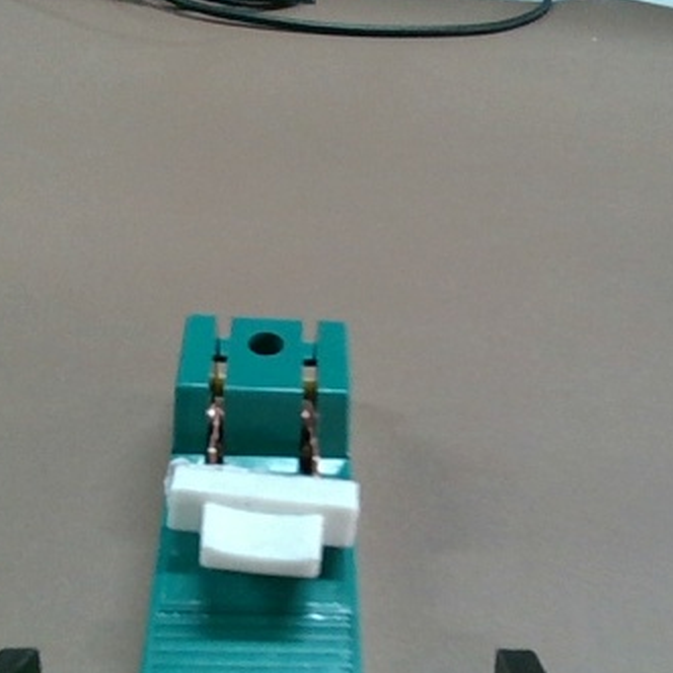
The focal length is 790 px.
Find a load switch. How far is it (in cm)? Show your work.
Position in the image: (258, 613)
Edge pixels: (158, 559), (358, 570)
Size in pixels = sqrt((358 - 158)^2 + (570 - 559)^2) = 200 px
Real size: about 4.3 cm
Depth = focal length * real size / size in pixels = 790 * 4.3 / 200 = 17.0 cm
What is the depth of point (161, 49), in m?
0.426
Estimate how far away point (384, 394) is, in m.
0.251
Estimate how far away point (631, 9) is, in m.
0.541
